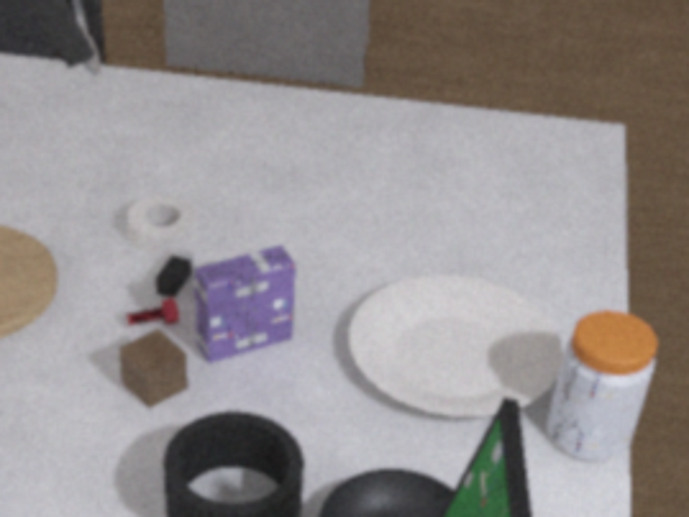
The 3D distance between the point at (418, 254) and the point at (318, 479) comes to 0.283 meters.
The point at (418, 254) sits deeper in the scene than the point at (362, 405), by 0.153 meters.
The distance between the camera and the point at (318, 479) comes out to 0.916 meters.
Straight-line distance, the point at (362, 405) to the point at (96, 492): 0.216 meters.
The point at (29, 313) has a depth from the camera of 1.022 meters.
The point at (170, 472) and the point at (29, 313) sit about 0.243 meters from each other.
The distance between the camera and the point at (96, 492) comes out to 0.892 meters.
